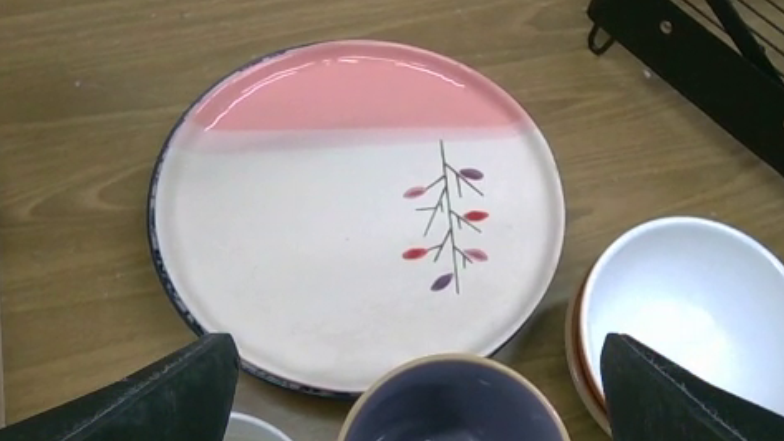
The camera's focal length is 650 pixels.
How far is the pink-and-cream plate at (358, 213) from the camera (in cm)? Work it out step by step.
Actual size ≈ 21.2 cm
Edges: (157, 272), (550, 153)
Size in pixels = √((550 − 157)² + (272 − 153)²) = 411 px
Depth = focal length × actual size ÷ size in pixels = 650 × 21.2 ÷ 411 = 33.5 cm
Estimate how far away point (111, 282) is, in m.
0.347
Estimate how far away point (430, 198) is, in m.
0.346
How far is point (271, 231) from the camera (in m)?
0.326
